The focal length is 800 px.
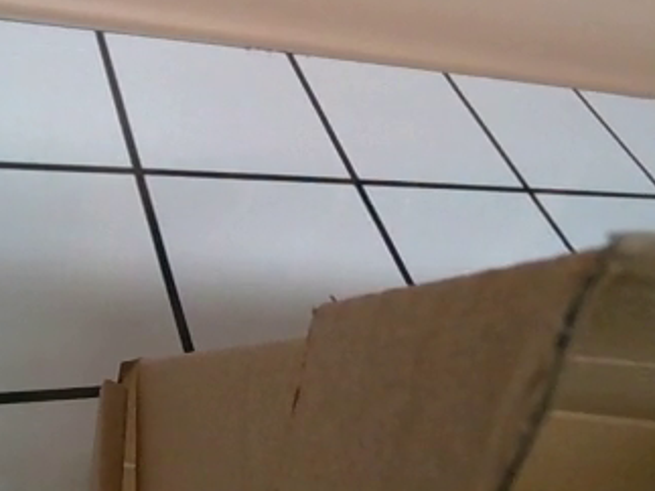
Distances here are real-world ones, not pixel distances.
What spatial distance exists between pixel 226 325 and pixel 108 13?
0.680 ft

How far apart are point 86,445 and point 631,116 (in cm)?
41.7

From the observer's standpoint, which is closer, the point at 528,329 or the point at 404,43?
the point at 528,329

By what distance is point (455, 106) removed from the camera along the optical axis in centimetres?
44.3

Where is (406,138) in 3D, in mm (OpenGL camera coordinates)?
(38, 52, -401)

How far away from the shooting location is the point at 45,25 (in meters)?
0.357

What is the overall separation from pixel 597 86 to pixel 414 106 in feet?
0.643

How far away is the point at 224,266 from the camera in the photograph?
29.2cm

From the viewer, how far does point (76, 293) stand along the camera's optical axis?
25.7cm

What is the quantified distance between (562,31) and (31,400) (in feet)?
1.368

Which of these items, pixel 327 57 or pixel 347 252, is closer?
pixel 347 252

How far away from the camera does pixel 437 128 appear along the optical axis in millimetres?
418

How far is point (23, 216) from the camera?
0.271 meters

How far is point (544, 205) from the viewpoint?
40.5 cm

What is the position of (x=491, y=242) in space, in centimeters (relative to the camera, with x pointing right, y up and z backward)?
(7.2, 0.1, -36.5)

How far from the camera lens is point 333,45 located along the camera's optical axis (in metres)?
0.463

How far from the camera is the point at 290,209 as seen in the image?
12.94 inches

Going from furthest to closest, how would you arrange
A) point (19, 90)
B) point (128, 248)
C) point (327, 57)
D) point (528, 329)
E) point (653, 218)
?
point (327, 57)
point (653, 218)
point (19, 90)
point (128, 248)
point (528, 329)

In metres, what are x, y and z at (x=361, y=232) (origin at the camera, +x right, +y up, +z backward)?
(0.014, 0.005, -0.336)

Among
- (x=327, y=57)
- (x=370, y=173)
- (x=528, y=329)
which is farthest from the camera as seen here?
(x=327, y=57)

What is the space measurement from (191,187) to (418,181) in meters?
0.115

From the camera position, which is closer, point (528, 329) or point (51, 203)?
point (528, 329)

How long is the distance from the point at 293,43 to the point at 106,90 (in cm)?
14.4
